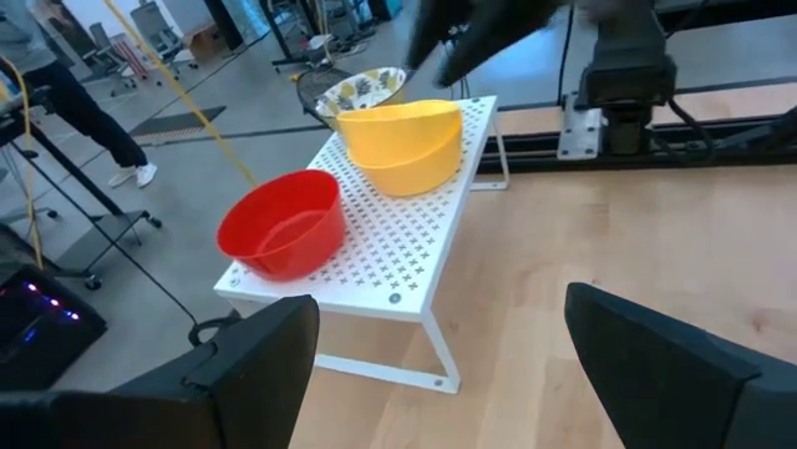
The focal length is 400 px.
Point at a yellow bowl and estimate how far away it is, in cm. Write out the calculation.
Position in the image: (405, 178)
Edges: (367, 176), (461, 153)
Span in pixels = √((461 − 367)² + (176 − 153)²) = 97 px
Real span ≈ 9.0 cm
Distance = focal length × real span ÷ span in pixels = 400 × 9.0 ÷ 97 = 37.1 cm
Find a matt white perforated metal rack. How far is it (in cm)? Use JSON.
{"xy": [375, 282], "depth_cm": 32.2}
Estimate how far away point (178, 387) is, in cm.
5.8
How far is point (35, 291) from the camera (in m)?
1.842
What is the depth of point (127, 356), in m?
1.848
